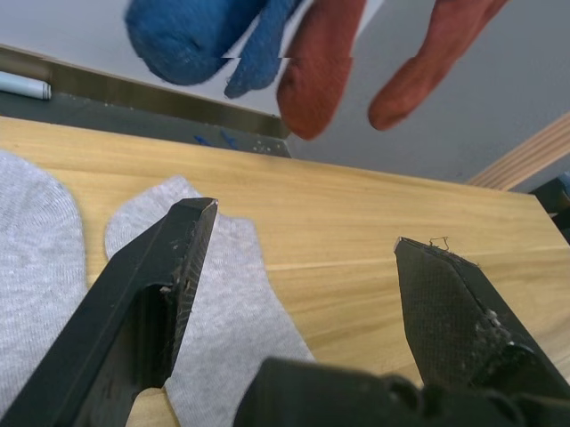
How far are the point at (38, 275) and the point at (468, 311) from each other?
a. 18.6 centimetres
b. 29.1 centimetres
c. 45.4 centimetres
a. 18.6 centimetres

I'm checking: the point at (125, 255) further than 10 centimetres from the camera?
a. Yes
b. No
b. No

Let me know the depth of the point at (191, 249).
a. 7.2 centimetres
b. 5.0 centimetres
a. 7.2 centimetres

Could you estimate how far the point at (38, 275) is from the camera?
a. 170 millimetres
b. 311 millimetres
a. 170 millimetres

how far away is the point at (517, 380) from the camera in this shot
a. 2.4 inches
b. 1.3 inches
a. 2.4 inches

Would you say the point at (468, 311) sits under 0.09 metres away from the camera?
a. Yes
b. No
a. Yes

